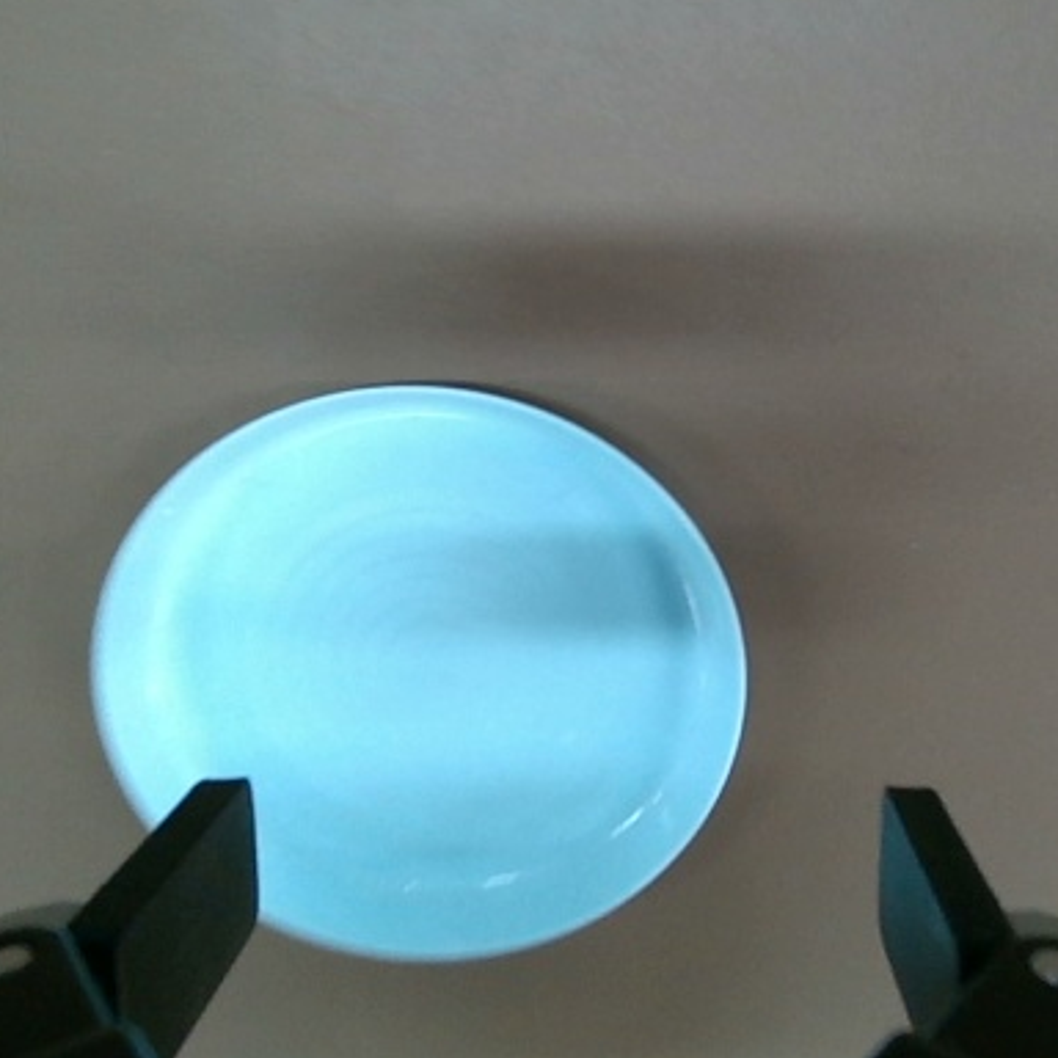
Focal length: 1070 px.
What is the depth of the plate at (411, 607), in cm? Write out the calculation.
Real size ≈ 18.5 cm
Edges: (183, 471), (664, 866)
Apparent size = √((664 - 183)² + (866 - 471)²) = 622 px
Depth = focal length × real size / apparent size = 1070 × 18.5 / 622 = 31.8 cm
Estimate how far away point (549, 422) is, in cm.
29.7
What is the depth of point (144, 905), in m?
0.117
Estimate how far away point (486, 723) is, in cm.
32.6
